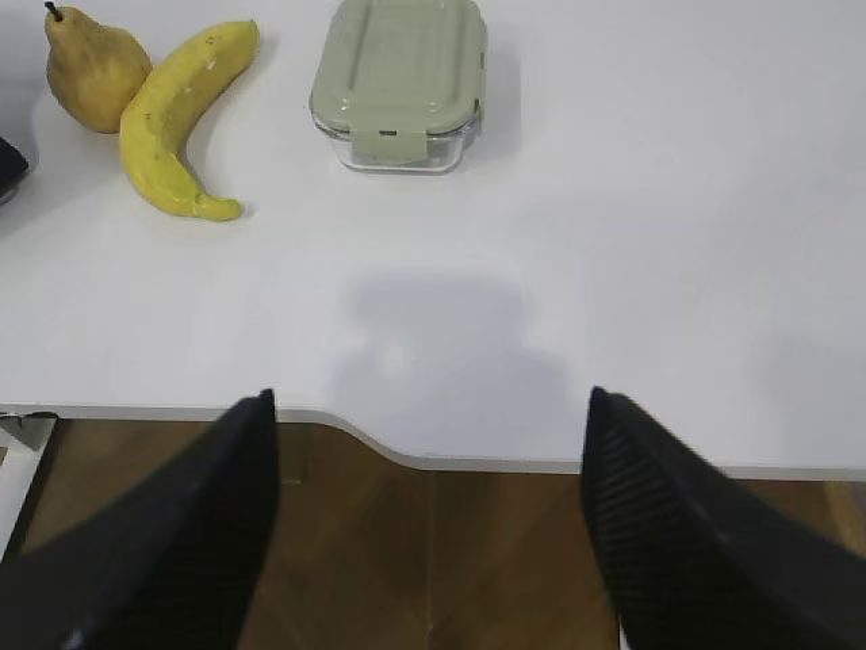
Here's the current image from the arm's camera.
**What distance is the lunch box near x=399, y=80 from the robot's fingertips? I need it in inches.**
12.9

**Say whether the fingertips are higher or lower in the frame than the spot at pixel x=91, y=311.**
lower

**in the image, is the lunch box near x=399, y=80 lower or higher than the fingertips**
higher

